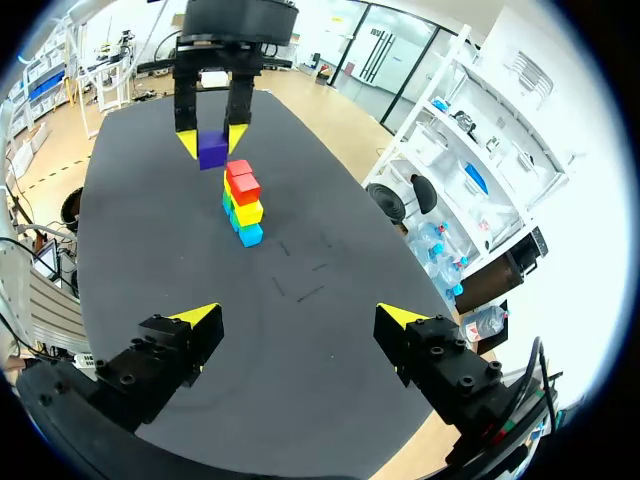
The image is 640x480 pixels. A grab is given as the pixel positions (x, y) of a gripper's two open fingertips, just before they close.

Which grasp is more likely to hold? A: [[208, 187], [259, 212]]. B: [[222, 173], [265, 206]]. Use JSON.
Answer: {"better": "B", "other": "slips"}

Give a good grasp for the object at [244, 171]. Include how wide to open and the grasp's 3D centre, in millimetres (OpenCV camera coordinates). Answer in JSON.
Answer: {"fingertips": [[217, 178], [268, 200]], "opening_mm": 86, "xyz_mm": [-93, -64, 294]}

